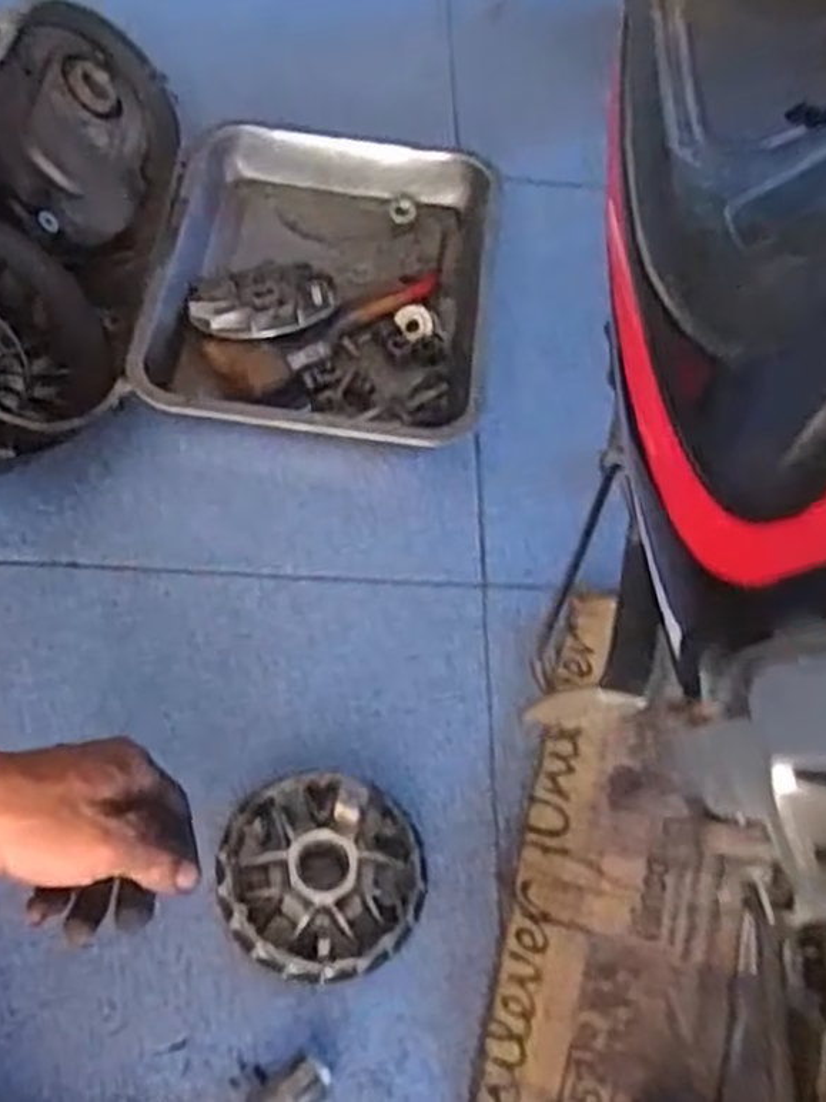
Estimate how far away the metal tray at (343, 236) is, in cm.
77.1
